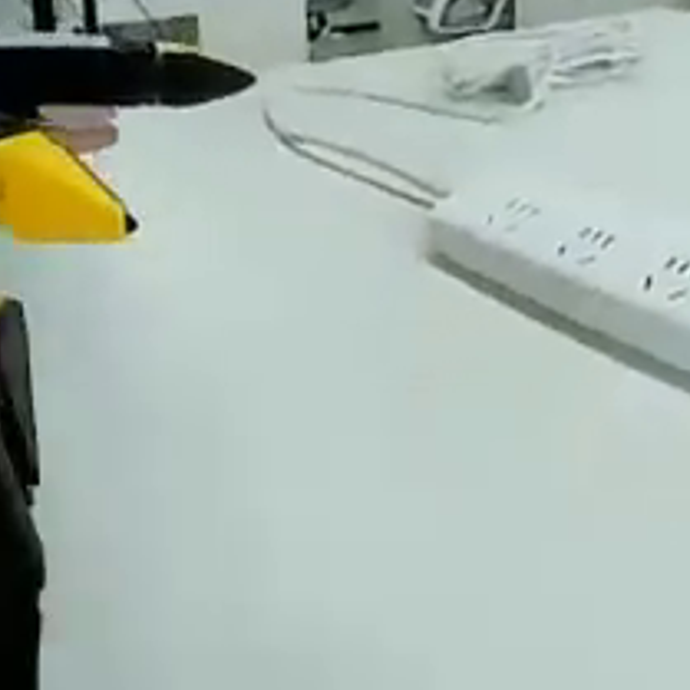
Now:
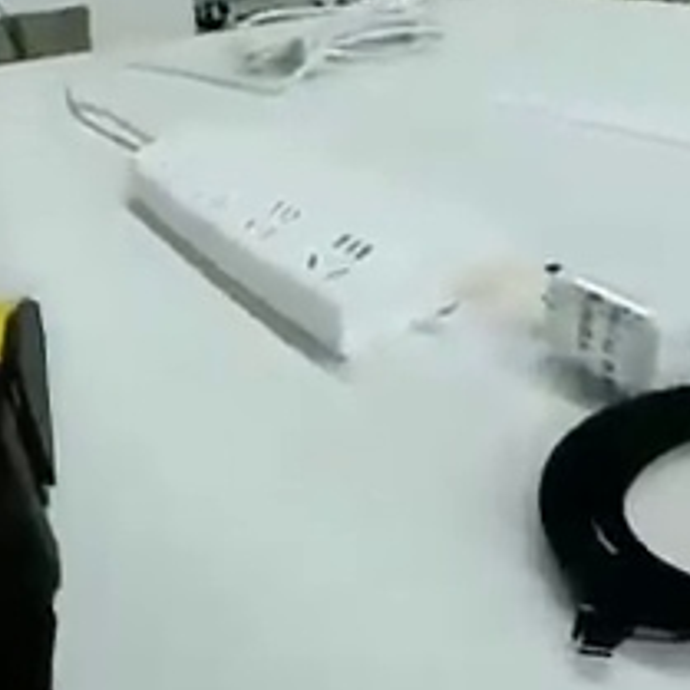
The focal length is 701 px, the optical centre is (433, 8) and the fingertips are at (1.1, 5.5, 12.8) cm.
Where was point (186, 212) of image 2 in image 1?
[549, 273]
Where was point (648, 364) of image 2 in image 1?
out of view
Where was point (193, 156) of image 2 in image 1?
[525, 207]
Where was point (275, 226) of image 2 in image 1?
[682, 285]
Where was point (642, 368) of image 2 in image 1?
out of view
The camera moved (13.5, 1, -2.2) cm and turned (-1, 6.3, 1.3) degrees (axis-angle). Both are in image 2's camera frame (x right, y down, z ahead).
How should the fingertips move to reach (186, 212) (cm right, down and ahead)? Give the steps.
Same point in image 1: (549, 273)
Lens distortion: too large to triangulate
Depth ≈ 30.6 cm
Right of the camera ≈ -11.7 cm
Down from the camera ≈ 9.7 cm
From the fingertips = (right, down, depth) - fingertips = (-11.7, 9.7, 30.6) - (1.1, 5.5, 12.8) = (-12.8, 4.2, 17.8) cm
Between the fingers? no
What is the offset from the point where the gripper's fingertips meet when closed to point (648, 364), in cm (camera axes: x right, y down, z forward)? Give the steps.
Same point in image 1: out of view, so can't triangulate
Depth ≈ 18.5 cm
Right of the camera ≈ 6.5 cm
Down from the camera ≈ 10.8 cm
From the fingertips = (right, down, depth) - fingertips = (6.5, 10.8, 18.5) - (1.1, 5.5, 12.8) = (5.4, 5.3, 5.7) cm
Between the fingers? no
